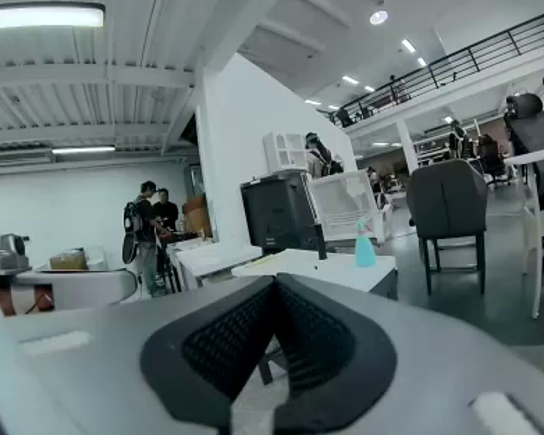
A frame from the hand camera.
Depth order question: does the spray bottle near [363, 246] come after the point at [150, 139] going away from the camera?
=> No.
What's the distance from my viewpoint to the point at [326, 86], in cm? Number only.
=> 641.8
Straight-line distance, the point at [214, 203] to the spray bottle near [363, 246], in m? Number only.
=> 1.555
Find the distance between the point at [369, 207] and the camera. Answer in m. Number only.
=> 1.372
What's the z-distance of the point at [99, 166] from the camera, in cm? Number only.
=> 371.9
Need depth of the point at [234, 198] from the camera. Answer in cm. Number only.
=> 203.4
